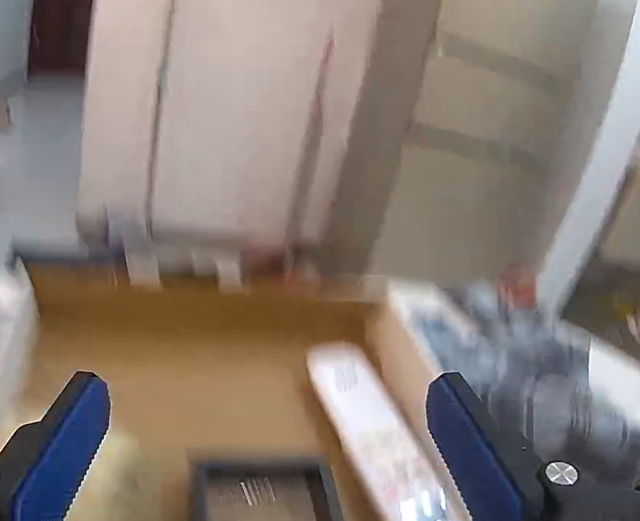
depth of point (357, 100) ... 157 cm
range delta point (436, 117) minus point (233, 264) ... -54 cm
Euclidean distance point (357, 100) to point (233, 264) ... 75 cm
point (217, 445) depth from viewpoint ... 23 cm
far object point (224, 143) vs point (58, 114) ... point (58, 114)
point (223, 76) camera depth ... 143 cm
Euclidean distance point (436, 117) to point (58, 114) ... 272 cm
